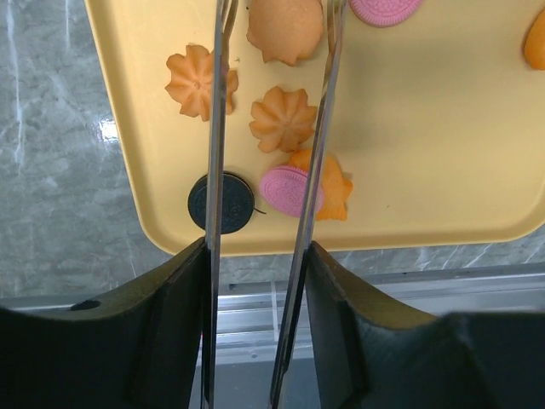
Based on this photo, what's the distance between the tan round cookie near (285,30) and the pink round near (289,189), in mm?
93
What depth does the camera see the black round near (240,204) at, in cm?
23.2
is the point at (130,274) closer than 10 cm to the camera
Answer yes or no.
no
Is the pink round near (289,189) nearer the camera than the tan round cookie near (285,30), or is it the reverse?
tan round cookie
